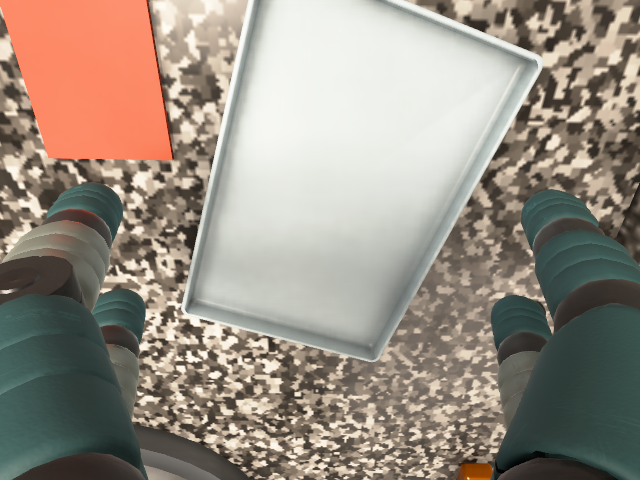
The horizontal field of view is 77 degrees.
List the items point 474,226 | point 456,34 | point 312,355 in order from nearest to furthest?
point 456,34
point 474,226
point 312,355

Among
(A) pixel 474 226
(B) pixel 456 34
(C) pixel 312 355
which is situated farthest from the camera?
(C) pixel 312 355

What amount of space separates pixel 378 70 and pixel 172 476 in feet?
0.828

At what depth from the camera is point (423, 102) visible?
15.3 cm

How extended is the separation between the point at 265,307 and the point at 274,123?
0.090 metres

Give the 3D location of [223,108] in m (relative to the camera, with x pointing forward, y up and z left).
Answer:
(0.157, 0.051, 0.037)

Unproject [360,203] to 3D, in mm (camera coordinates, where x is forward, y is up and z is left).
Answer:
(173, 16, -17)

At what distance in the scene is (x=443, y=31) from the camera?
14.1cm

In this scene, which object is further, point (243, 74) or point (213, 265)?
point (213, 265)

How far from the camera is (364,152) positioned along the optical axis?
0.162m

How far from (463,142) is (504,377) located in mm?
91

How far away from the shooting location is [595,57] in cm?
14.8

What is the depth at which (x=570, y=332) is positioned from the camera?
6.4 cm

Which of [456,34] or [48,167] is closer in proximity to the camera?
[456,34]

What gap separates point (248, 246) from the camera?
0.602ft

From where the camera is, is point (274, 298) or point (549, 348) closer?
point (549, 348)

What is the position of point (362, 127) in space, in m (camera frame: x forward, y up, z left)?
(0.157, 0.044, -0.017)

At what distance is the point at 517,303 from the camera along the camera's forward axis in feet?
0.424

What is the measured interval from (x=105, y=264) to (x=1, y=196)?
0.123m

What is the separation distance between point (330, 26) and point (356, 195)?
0.064 m

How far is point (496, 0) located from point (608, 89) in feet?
0.185

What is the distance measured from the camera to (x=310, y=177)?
16.7cm

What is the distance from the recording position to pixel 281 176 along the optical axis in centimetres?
16.7
